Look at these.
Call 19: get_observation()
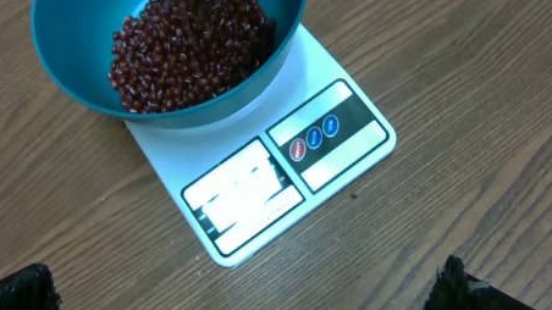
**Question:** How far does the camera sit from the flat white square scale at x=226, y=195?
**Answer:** 10.6 inches.

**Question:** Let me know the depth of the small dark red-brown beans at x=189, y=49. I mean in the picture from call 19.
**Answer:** 10.4 inches.

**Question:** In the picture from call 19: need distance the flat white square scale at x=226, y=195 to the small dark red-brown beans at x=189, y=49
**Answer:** 4.0 inches.

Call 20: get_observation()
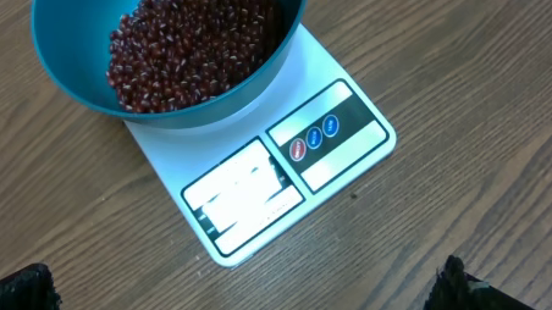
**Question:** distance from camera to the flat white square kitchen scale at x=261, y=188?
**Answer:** 10.7 inches.

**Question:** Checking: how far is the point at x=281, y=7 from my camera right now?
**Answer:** 10.6 inches.

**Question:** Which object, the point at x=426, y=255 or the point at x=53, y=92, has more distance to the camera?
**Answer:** The point at x=53, y=92.

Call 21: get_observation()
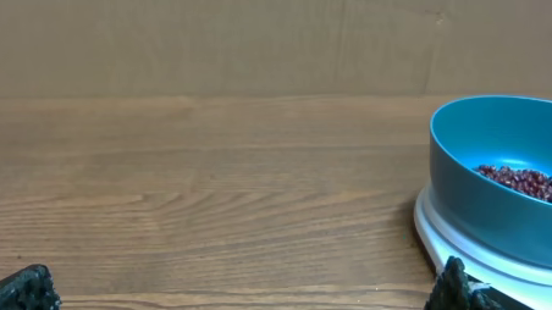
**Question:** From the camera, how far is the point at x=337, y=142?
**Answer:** 19.5 inches.

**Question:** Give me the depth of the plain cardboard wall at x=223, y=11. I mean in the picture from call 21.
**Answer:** 21.6 inches.

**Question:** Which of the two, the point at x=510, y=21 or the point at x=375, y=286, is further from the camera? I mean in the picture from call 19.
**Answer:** The point at x=510, y=21.

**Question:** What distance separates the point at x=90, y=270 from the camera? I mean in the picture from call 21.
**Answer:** 11.9 inches.

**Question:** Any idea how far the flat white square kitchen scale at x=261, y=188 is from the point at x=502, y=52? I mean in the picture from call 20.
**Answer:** 8.2 inches.

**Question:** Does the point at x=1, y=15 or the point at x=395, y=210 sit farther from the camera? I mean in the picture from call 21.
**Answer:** The point at x=1, y=15.

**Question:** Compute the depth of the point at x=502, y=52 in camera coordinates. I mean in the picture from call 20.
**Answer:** 12.0 inches.

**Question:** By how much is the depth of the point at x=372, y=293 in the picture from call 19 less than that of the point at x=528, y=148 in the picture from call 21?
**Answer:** 4.4 inches.

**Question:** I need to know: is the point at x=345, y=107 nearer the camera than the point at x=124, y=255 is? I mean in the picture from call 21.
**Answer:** Nope.

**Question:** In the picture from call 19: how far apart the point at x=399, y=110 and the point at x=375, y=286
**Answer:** 5.0 inches.

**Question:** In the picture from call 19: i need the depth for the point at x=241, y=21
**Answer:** 10.7 inches.

